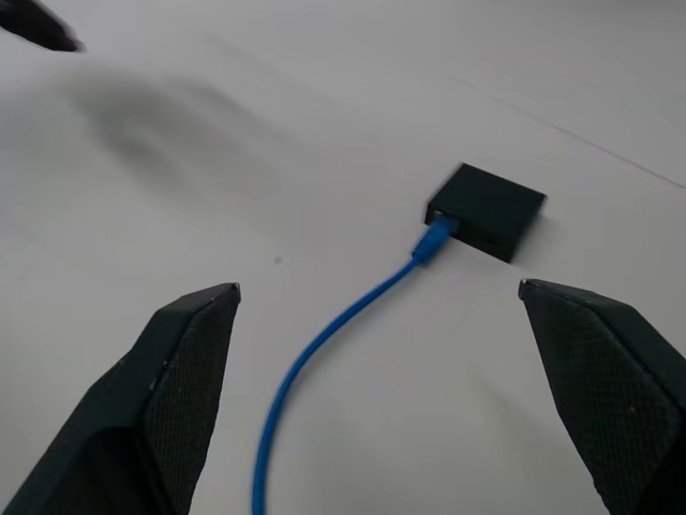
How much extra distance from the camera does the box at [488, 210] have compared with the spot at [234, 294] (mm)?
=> 117 mm
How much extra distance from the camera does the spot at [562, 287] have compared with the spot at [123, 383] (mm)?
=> 32 mm
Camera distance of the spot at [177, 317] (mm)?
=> 74 mm
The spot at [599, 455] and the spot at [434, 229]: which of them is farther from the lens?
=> The spot at [434, 229]
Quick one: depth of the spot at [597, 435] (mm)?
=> 72 mm
